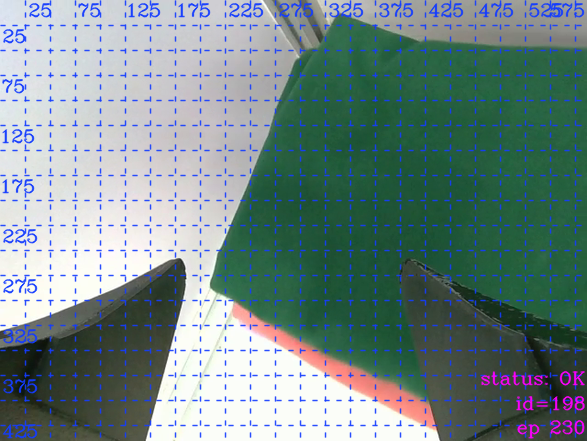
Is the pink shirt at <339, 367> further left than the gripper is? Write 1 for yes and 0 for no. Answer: 0
